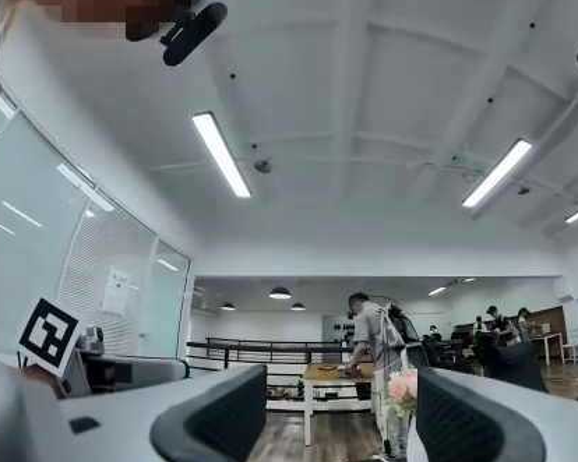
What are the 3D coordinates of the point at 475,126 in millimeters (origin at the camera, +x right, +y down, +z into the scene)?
(2348, -1542, 2036)

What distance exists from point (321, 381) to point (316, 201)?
9.879ft

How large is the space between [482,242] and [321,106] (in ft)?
12.583

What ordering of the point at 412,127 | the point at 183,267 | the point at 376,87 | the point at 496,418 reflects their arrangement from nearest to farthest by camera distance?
the point at 496,418 → the point at 376,87 → the point at 412,127 → the point at 183,267

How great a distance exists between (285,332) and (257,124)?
11.917ft

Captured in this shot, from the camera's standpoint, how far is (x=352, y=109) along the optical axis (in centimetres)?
245.1

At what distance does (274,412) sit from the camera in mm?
2416

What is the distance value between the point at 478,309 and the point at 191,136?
6414mm

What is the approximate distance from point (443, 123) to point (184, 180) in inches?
157.77

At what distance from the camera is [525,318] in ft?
8.354

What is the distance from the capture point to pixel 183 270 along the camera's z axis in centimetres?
352.9

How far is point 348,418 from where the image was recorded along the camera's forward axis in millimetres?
2060

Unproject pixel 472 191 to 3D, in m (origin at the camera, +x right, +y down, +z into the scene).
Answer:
(2.257, -0.601, 2.044)

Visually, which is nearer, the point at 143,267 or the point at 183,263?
the point at 143,267

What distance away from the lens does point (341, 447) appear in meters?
1.353

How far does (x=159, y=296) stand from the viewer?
291.1 centimetres

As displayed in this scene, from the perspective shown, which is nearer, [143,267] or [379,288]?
[143,267]

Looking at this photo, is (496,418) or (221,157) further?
(221,157)

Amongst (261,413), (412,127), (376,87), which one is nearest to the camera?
(261,413)

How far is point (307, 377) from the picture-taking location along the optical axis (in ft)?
6.162

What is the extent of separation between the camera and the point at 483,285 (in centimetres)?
351.8

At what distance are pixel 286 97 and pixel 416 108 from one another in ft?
5.384

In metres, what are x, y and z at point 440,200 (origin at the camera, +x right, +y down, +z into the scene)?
(2.807, -0.691, 3.352)
